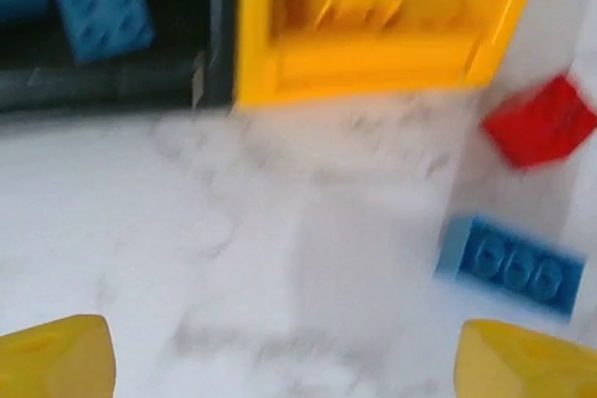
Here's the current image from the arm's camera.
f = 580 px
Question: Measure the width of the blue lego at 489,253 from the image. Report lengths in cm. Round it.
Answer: approx. 3 cm

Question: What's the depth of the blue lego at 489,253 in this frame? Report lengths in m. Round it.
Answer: approx. 0.26 m

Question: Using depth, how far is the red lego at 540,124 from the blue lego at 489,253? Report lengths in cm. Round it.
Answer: approx. 6 cm

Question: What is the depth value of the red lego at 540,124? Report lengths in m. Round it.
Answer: approx. 0.26 m

